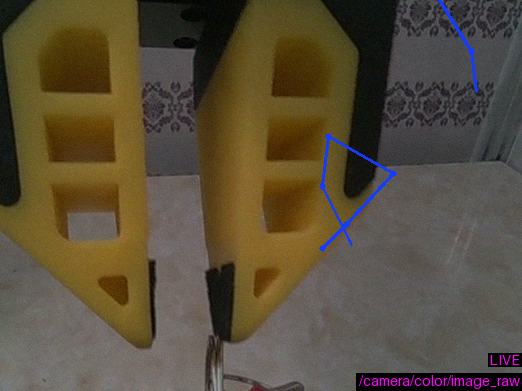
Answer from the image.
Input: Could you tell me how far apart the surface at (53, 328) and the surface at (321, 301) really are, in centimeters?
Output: 23.6 centimeters.
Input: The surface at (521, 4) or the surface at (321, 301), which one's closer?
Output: The surface at (321, 301).
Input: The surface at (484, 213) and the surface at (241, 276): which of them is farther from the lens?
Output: The surface at (484, 213).
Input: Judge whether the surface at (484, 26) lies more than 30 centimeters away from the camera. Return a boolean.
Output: True
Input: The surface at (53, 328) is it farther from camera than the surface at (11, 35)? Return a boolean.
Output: True
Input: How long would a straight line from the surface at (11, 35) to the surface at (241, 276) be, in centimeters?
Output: 5.4 centimeters.
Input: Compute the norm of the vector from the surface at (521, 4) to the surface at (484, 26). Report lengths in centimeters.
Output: 5.6 centimeters.
